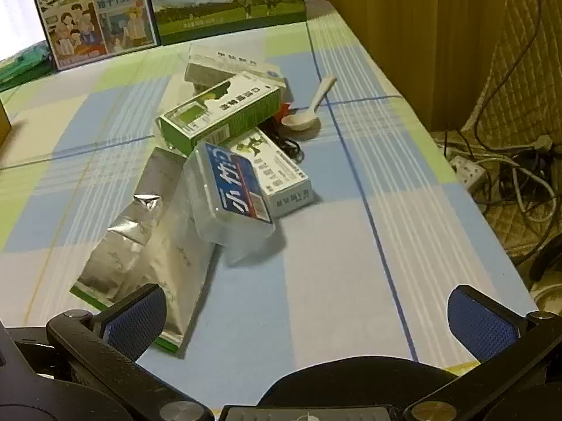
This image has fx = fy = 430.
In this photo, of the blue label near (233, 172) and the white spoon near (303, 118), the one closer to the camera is the blue label.
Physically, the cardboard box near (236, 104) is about 127 millimeters in length.
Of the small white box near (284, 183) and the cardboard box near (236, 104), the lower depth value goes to the small white box.
